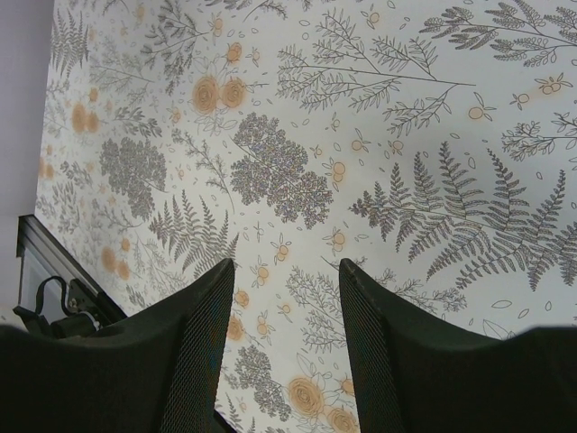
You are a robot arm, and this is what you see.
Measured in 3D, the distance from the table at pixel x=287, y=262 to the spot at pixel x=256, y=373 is 13.3 cm.
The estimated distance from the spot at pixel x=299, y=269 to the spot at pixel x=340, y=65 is 18.1 cm.
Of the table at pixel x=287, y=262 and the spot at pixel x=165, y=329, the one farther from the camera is the table at pixel x=287, y=262.
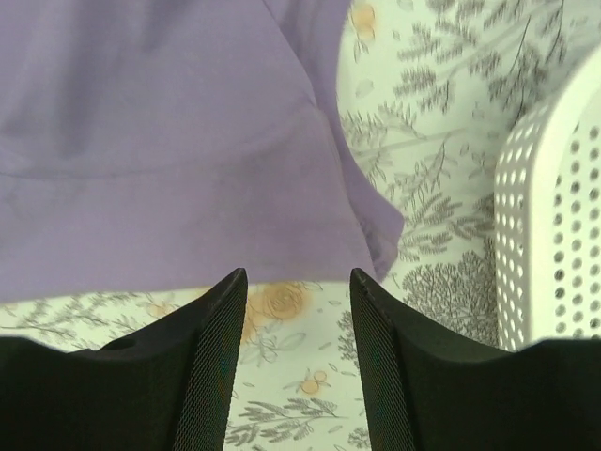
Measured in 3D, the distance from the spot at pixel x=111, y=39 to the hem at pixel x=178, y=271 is 14.5 cm.
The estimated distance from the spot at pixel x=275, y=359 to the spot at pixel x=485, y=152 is 18.9 cm.
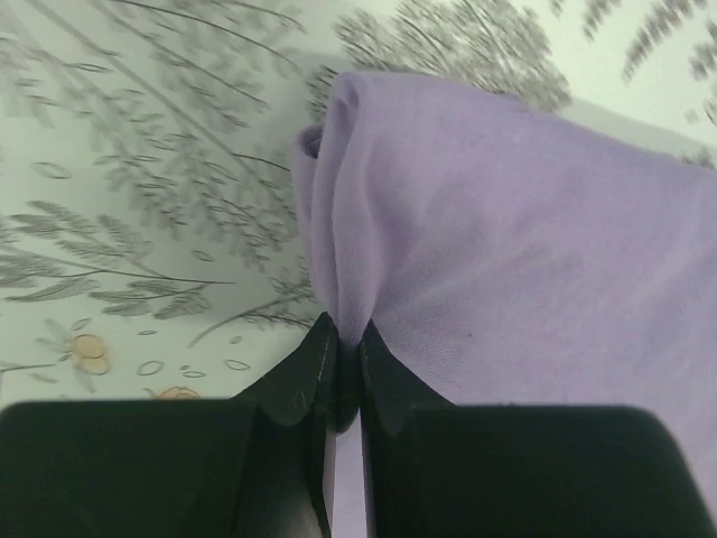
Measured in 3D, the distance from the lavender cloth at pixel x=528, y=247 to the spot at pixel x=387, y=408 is 9.3 cm.
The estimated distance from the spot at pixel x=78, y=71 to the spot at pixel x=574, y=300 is 17.0 cm.
